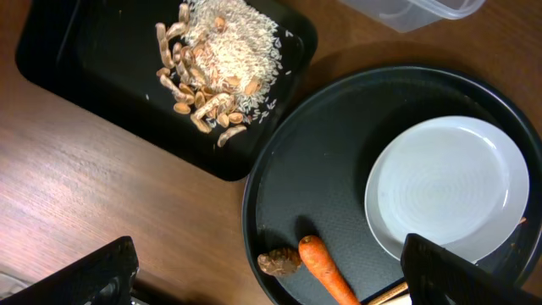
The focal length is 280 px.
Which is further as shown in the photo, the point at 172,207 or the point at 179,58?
the point at 172,207

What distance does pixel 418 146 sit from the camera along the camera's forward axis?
12.72 inches

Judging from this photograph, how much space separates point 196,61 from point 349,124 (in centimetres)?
18.8

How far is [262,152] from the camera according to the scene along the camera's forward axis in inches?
12.37

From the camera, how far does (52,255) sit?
0.358m

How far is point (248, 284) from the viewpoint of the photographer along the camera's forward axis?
363mm

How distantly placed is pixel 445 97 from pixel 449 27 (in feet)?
0.253

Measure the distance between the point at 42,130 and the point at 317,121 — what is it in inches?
13.00

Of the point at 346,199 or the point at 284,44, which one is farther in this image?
the point at 346,199

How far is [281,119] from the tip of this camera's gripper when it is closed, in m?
0.240

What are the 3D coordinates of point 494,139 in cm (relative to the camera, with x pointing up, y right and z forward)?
(1.7, 26.0, 31.7)

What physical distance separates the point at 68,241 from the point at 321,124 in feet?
1.172

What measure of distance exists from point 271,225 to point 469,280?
0.961ft

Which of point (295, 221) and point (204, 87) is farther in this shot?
point (295, 221)

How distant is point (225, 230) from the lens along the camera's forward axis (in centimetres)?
35.0

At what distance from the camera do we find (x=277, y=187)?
33.8cm

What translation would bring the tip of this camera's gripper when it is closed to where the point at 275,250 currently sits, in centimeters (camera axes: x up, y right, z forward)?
(-8.6, 0.6, 24.7)

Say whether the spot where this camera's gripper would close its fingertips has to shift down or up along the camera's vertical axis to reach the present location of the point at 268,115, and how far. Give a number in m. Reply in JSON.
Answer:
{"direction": "up", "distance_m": 0.078}

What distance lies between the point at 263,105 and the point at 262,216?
0.137 meters

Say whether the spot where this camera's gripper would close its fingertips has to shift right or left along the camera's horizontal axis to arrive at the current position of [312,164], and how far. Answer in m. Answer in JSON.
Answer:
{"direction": "right", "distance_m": 0.051}

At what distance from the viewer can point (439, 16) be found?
0.221m

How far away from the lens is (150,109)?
32.1cm

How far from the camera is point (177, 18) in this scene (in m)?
0.303

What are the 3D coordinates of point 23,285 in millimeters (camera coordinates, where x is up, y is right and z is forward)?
(-177, -332, 365)

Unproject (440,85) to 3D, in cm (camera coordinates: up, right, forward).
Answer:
(7.8, 19.2, 30.9)
